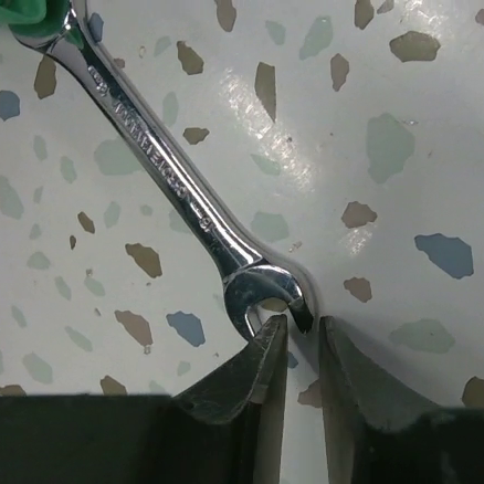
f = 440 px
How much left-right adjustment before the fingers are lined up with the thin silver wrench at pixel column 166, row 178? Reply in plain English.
The lateral move that lines the hand up with the thin silver wrench at pixel column 166, row 178 is 0.051 metres left.
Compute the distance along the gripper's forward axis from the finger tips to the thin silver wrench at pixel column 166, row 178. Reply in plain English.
The axial distance from the jaws to the thin silver wrench at pixel column 166, row 178 is 0.048 metres.
